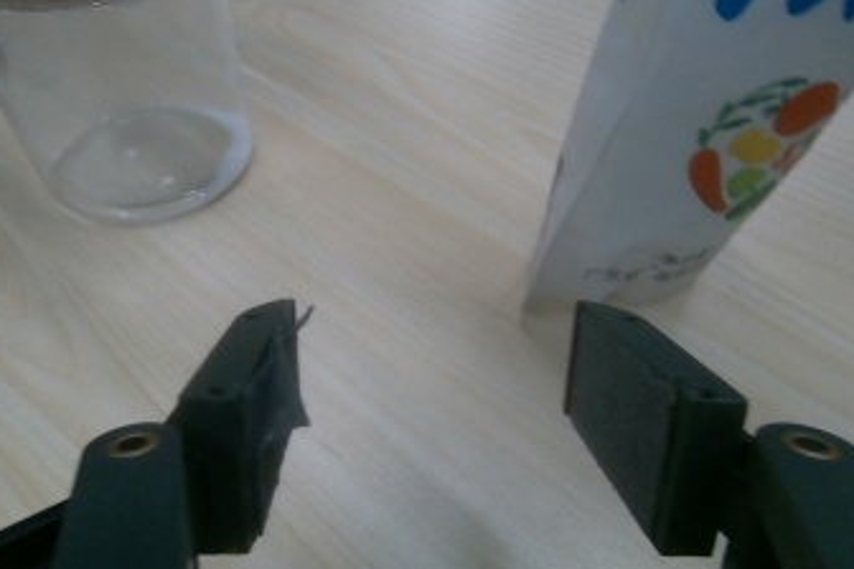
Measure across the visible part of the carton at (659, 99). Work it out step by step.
Actual span ≈ 5.6 cm
Endpoints: (595, 49), (773, 188)
Apparent span = √((773 - 595)² + (188 - 49)²) = 226 px
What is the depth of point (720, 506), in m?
0.071
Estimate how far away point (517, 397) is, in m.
0.161
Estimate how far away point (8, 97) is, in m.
0.164
